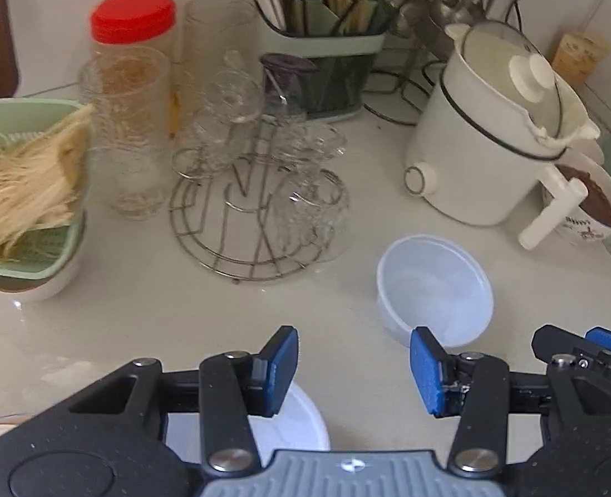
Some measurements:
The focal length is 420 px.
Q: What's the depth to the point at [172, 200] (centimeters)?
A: 42 cm from the camera.
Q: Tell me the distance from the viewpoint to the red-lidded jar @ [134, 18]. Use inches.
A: It's roughly 13 in from the lens.
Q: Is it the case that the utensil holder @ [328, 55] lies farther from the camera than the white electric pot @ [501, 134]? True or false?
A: true
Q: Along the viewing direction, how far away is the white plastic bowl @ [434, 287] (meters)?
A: Around 0.42 m.
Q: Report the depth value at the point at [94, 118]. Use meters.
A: Somewhere near 0.30 m.
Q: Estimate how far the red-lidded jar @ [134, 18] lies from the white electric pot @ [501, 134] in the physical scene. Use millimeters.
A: Somewhere around 376 mm.
